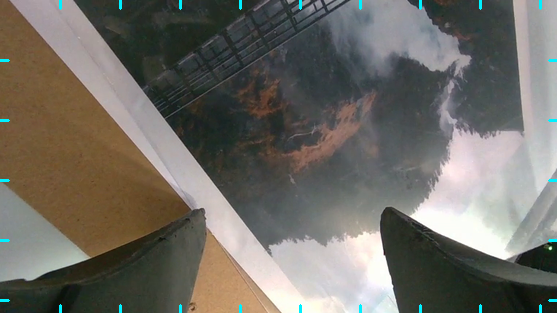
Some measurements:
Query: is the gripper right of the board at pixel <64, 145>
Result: yes
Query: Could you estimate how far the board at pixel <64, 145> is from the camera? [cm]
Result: approx. 11.7 centimeters
